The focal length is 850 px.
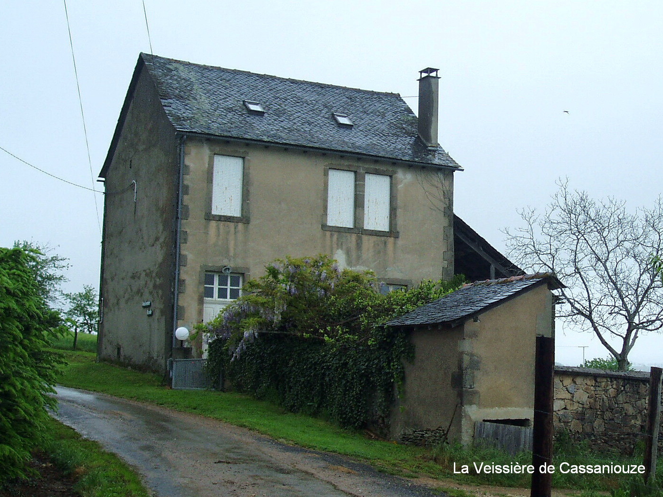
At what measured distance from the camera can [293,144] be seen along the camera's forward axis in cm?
2466

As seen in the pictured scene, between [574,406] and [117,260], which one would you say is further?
[117,260]

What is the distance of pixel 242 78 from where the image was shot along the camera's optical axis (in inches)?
1103

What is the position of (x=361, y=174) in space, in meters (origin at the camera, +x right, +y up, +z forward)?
(0.93, 2.27, 25.95)

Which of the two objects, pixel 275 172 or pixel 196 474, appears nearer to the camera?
pixel 196 474

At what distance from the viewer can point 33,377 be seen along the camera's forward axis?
33.7 ft

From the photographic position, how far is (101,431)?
1422cm

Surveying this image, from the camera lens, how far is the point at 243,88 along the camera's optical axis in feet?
89.7

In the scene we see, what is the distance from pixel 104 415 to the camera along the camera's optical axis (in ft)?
52.9

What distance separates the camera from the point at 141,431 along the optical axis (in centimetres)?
1449

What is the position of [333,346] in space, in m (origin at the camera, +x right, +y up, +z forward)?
(0.05, -1.96, 17.00)

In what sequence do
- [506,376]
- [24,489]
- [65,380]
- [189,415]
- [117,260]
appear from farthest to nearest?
[117,260]
[65,380]
[189,415]
[506,376]
[24,489]

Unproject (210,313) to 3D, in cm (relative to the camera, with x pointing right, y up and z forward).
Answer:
(-333, -179, 2352)

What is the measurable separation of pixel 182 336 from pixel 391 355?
8.40 metres

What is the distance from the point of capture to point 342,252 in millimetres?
25562

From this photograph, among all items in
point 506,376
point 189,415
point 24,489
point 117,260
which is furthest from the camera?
point 117,260

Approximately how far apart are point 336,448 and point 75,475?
4355mm

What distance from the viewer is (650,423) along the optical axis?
1096 centimetres

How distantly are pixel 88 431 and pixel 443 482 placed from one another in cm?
598

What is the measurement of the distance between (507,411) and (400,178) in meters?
13.2

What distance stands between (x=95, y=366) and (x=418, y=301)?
13.3m

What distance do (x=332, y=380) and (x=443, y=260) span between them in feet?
36.0
